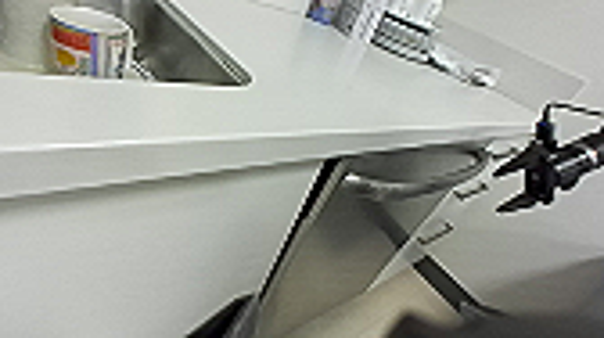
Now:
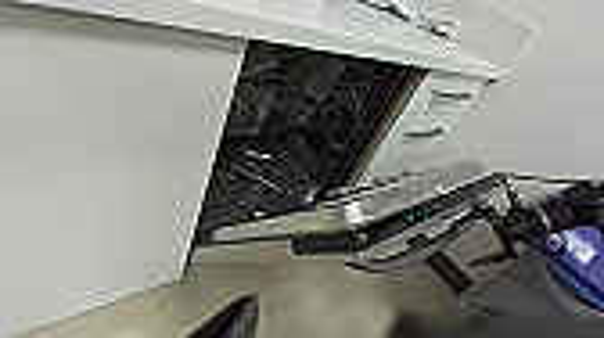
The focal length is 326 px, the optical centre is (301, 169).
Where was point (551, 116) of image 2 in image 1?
hidden
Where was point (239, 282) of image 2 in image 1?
hidden
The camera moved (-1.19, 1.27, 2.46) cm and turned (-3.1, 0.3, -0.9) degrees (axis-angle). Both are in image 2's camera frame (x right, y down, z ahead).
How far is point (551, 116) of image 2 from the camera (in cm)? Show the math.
In image 1: hidden, so can't triangulate
Depth ≈ 119.4 cm
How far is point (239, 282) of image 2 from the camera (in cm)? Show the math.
In image 1: hidden, so can't triangulate
Depth ≈ 121.7 cm
